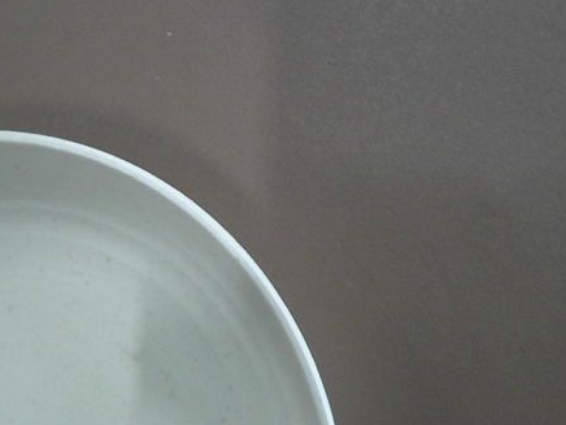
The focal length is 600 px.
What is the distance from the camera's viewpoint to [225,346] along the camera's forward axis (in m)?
0.177

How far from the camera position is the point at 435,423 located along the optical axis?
0.561ft

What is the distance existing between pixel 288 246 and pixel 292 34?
0.065 metres

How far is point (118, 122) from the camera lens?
192mm

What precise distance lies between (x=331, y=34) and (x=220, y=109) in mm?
41

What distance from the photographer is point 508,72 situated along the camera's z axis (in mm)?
171

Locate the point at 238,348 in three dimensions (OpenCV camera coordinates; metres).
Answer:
(-0.013, 0.040, 0.176)

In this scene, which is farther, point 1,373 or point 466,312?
point 1,373

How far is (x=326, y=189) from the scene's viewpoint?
179 millimetres

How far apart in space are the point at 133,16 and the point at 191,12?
0.78 inches

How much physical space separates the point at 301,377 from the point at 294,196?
52mm

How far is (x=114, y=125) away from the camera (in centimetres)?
19.2

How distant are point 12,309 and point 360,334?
0.109 m

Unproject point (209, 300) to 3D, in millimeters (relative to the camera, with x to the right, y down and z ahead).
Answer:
(-22, 26, 178)

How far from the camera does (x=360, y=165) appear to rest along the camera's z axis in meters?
0.178

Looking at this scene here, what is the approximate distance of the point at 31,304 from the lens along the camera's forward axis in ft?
0.621

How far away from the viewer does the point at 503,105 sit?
171 mm

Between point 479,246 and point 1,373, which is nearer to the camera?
point 479,246

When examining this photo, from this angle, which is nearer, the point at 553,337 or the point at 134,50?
the point at 553,337

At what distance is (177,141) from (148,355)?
67 mm

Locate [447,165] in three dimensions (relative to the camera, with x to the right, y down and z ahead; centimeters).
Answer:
(4.8, -1.4, 17.3)
